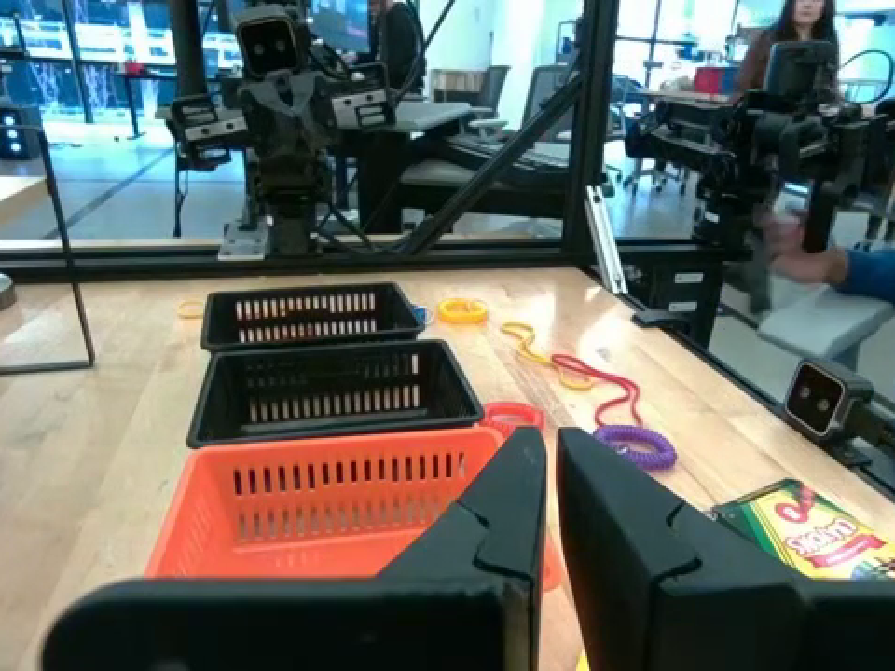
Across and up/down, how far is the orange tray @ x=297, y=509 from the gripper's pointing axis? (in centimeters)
Move the gripper 10.9 cm left and 12.9 cm down.
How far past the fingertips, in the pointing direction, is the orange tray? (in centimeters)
I'd say 16.1 cm.
